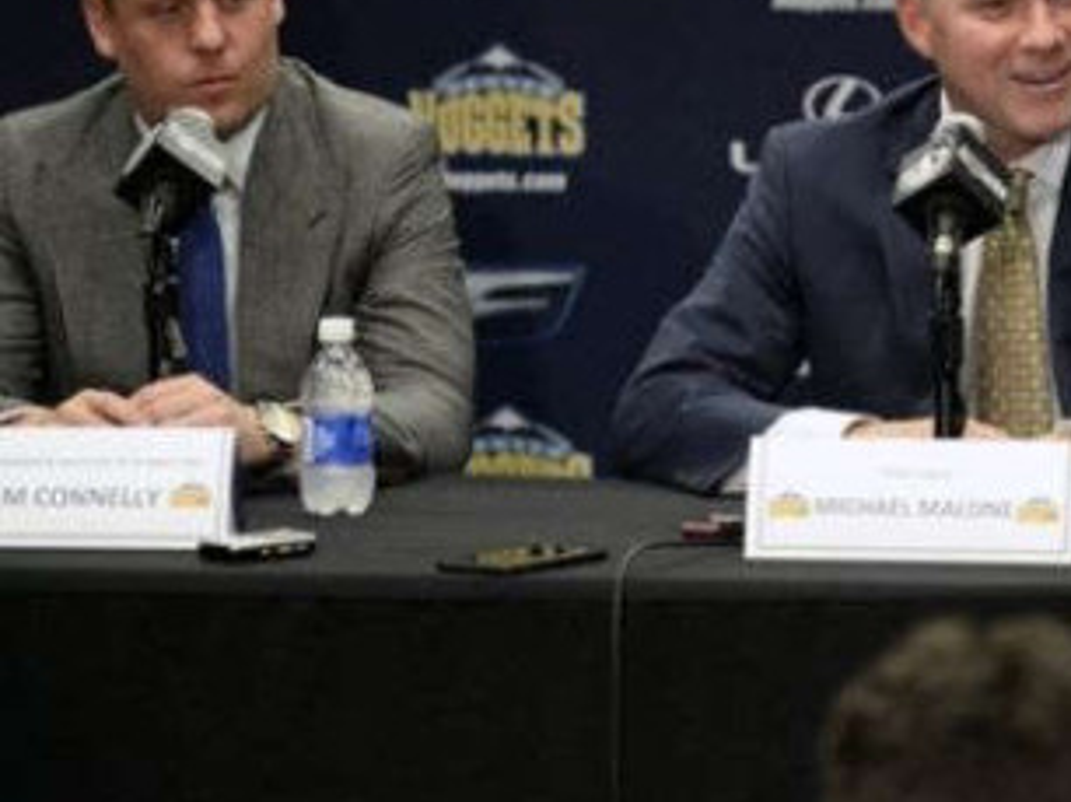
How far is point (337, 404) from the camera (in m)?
7.520
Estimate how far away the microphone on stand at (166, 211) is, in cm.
723.8
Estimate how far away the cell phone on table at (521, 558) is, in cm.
671.9
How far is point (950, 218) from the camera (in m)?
6.914
